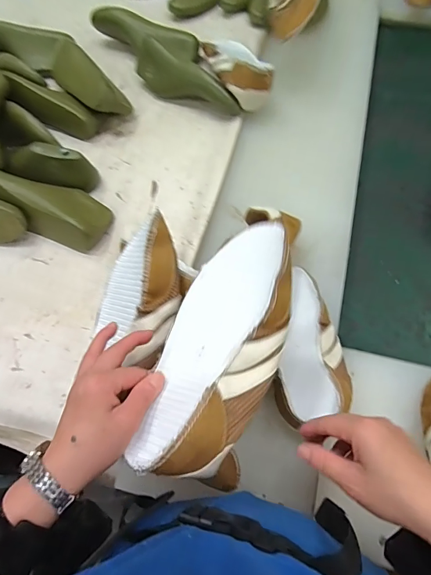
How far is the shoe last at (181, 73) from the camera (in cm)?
76.5
